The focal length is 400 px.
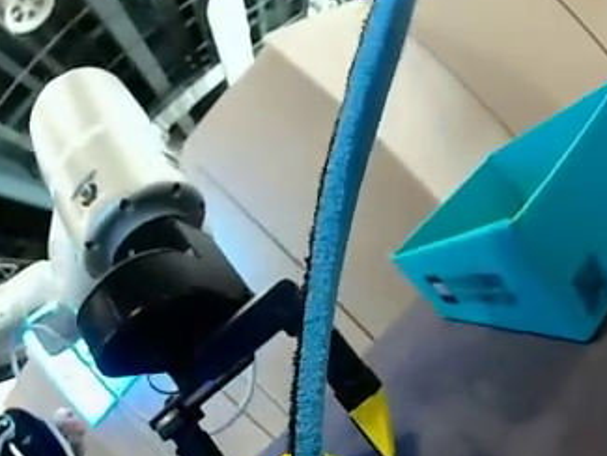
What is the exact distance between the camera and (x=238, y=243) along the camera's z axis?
1960 millimetres

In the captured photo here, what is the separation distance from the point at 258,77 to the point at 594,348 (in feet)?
5.781

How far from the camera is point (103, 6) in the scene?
12.818 feet

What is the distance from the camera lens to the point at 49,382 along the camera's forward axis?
197.3 centimetres

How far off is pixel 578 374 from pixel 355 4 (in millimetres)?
2174

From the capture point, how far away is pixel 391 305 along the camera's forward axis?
1.827 metres

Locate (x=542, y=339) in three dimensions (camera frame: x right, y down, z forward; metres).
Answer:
(0.257, 0.107, 0.353)

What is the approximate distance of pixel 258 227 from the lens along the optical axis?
194.7 cm

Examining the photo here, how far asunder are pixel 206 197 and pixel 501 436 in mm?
1858

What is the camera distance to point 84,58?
14.753ft

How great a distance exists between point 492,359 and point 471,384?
3.8cm

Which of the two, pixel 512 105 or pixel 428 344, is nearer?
pixel 428 344

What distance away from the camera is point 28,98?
4165mm

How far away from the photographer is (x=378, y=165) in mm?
1671

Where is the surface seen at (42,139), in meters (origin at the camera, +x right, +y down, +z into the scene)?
(-0.205, -0.082, 0.260)

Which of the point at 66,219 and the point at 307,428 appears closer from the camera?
the point at 307,428

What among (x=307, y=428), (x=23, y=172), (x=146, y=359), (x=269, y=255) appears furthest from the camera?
(x=23, y=172)

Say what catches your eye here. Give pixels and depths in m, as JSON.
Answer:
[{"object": "insole", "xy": [338, 227], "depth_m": 0.080}]
